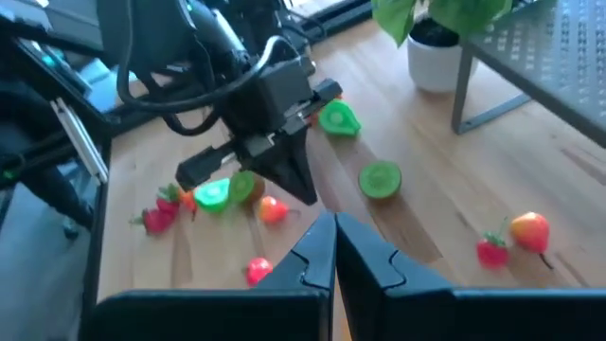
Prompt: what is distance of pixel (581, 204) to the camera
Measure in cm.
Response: 30.6

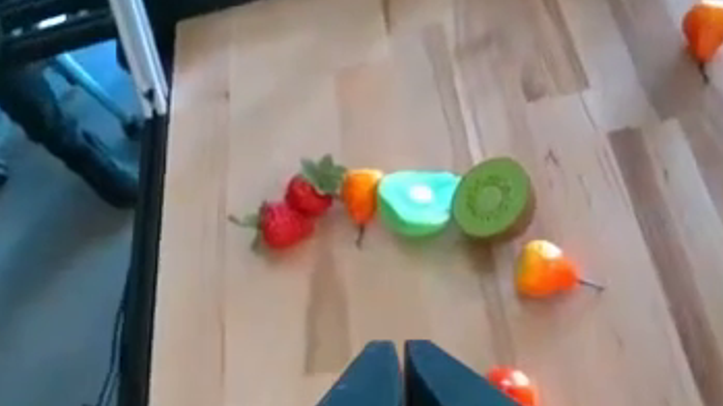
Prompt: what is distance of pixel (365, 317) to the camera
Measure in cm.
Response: 40.7

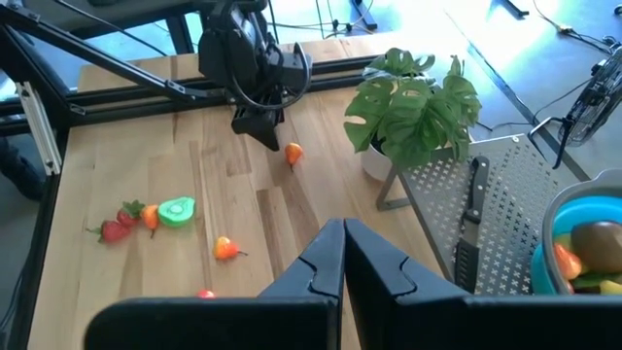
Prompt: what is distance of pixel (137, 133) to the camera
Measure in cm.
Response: 58.8

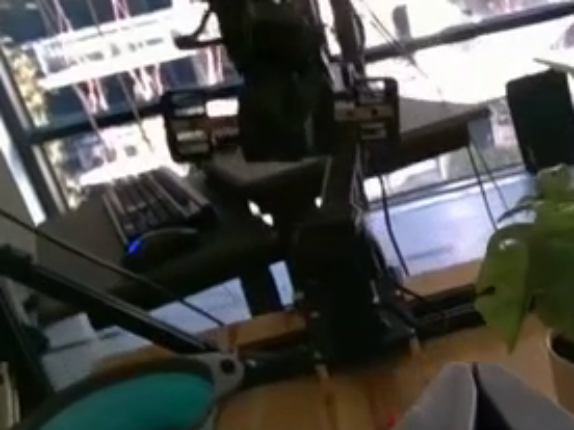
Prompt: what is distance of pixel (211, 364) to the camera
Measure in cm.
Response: 66.8

